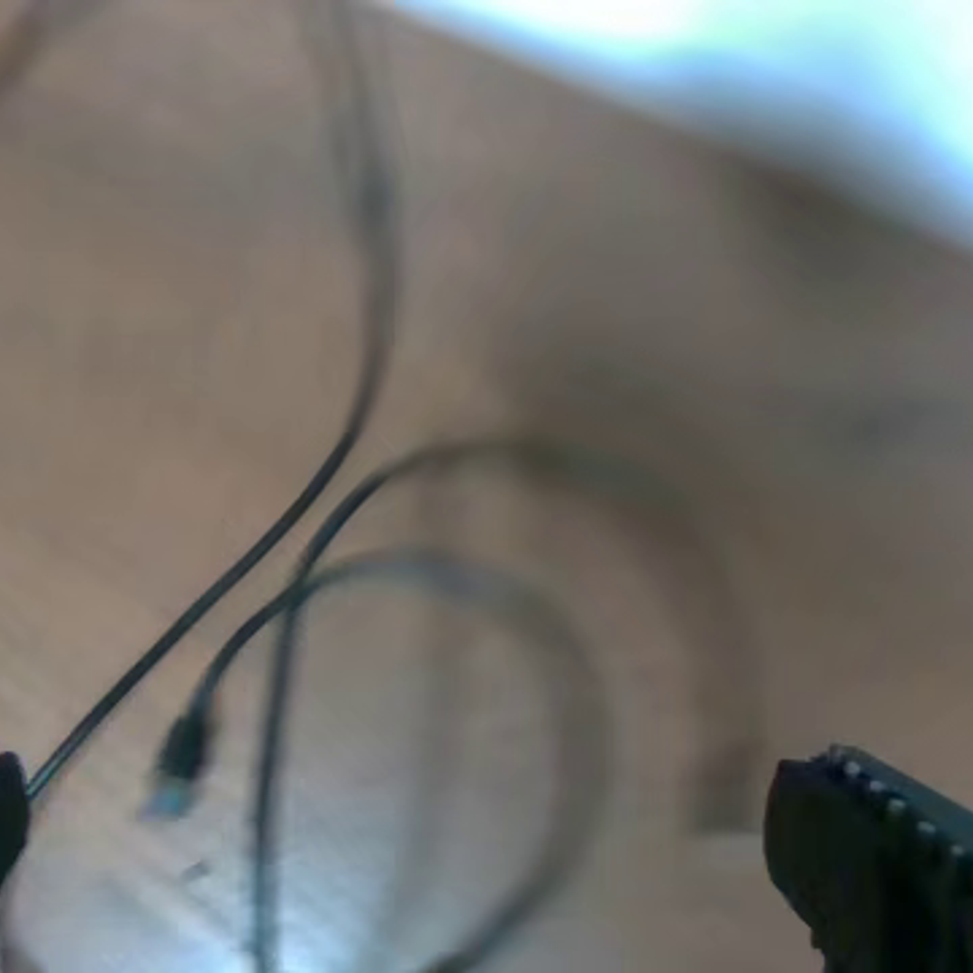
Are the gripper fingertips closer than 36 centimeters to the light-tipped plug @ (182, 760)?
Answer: Yes.
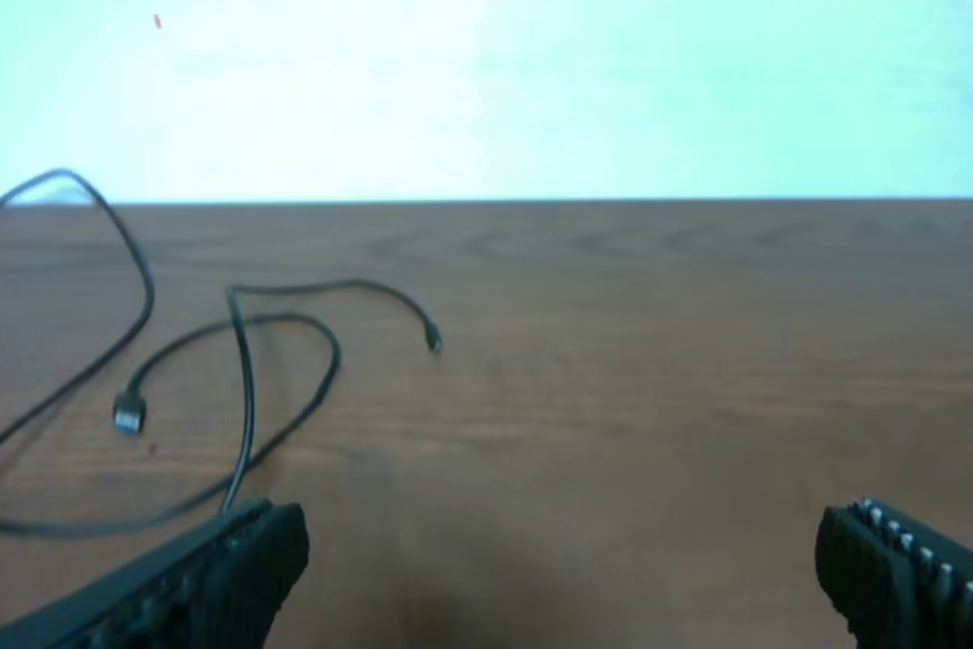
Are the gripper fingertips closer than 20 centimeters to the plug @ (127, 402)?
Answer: No.
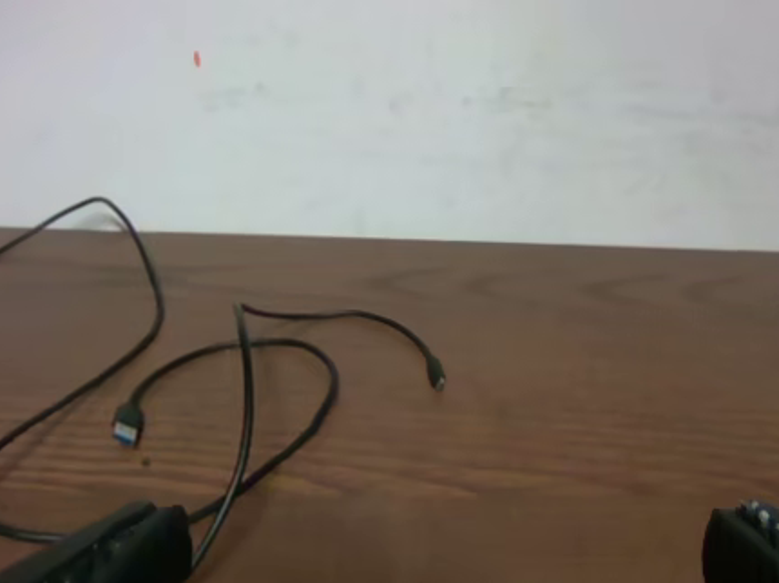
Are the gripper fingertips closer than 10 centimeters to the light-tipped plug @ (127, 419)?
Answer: No.
